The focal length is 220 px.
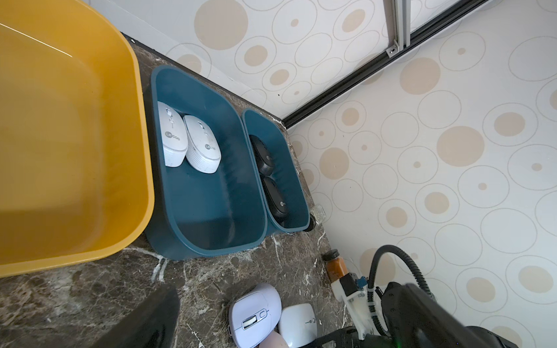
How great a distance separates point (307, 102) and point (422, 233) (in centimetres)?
53.6

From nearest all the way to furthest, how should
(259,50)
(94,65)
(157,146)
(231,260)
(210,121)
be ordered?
(157,146) → (94,65) → (231,260) → (210,121) → (259,50)

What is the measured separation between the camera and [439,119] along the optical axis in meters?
0.61

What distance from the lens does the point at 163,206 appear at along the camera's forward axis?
21.6cm

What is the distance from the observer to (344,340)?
340 mm

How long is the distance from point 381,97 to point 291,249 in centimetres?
53.0

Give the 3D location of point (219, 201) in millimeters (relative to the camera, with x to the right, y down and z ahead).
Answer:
(-96, 42, 366)

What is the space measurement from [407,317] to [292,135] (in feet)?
2.58

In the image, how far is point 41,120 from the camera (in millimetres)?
215

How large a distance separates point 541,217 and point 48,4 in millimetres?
938

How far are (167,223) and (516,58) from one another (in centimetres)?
84.6

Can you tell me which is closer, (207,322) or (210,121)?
(207,322)

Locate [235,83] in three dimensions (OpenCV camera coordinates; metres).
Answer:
(-0.112, -0.226, 0.586)

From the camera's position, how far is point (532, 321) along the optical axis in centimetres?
51.4

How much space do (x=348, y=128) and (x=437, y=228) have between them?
1.250ft

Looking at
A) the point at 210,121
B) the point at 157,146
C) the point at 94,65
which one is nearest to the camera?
the point at 157,146

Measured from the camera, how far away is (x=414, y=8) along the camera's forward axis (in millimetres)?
546

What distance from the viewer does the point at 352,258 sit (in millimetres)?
727

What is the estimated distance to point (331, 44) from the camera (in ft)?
1.88

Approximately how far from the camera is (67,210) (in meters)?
0.20

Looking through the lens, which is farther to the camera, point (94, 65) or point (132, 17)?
point (132, 17)

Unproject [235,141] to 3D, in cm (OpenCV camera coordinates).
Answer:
(-7.6, -5.4, 39.7)

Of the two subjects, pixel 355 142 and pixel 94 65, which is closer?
pixel 94 65
